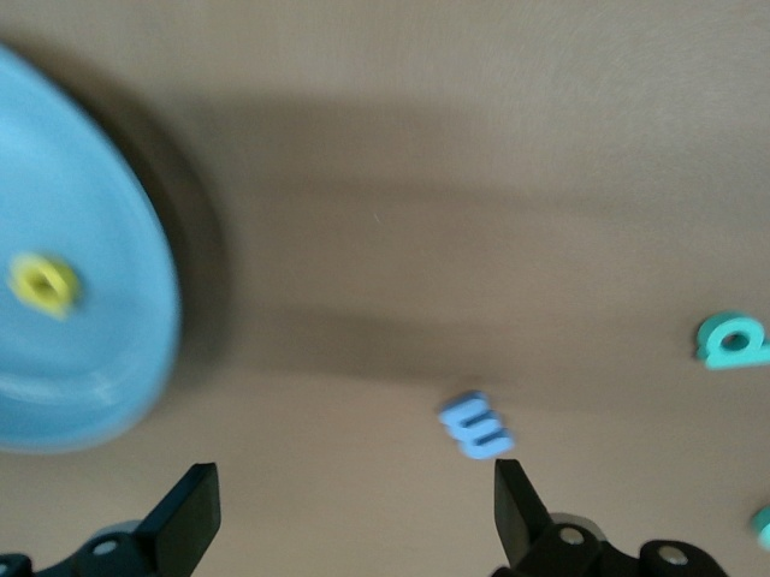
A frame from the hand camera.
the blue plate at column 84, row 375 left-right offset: Left: 15 cm
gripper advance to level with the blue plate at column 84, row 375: 8 cm
